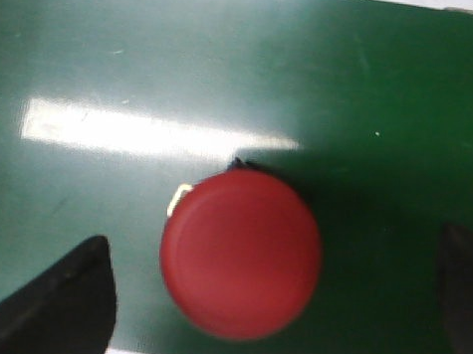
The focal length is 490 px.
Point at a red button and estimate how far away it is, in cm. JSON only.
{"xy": [240, 250], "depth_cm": 12.8}
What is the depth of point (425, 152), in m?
0.188
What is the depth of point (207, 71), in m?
0.192
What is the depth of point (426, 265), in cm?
18.5
